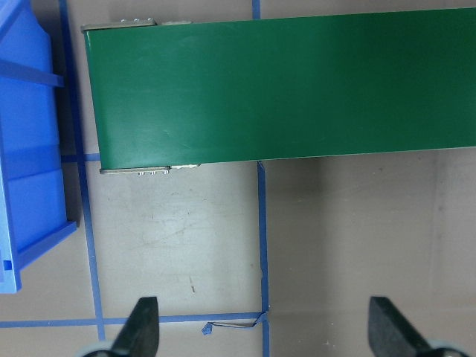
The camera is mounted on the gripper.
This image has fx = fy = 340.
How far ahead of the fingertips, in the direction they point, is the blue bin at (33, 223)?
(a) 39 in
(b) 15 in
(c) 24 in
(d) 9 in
d
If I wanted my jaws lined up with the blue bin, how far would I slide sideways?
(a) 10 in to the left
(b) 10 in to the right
a
